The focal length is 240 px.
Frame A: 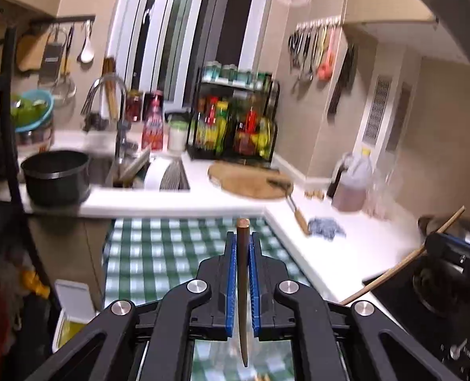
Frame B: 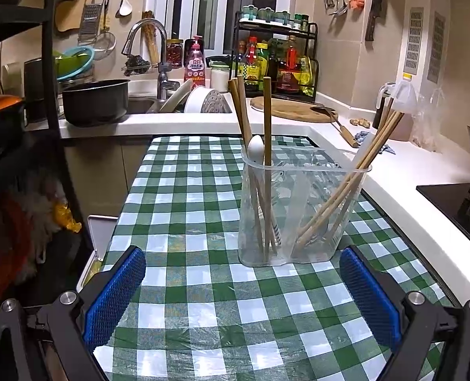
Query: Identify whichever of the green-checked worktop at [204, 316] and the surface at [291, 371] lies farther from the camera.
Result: The green-checked worktop at [204, 316].
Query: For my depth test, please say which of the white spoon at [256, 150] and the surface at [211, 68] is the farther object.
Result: The surface at [211, 68].
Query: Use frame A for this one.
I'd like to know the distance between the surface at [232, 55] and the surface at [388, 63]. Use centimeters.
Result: 78.8 centimetres.
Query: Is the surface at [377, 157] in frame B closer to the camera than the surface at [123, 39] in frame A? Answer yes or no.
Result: Yes.
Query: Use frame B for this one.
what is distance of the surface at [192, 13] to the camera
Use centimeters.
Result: 102.5 centimetres.
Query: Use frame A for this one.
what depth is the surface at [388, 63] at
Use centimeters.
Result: 73.3 centimetres.
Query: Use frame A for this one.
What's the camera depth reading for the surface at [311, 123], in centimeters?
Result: 91.4 centimetres.
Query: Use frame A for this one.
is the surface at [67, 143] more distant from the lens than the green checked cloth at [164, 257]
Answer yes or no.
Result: Yes.
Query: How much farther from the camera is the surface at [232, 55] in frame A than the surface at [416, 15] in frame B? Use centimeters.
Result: 59.6 centimetres.
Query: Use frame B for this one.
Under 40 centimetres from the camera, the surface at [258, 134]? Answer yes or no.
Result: No.
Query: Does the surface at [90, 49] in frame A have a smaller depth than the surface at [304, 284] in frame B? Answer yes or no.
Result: No.
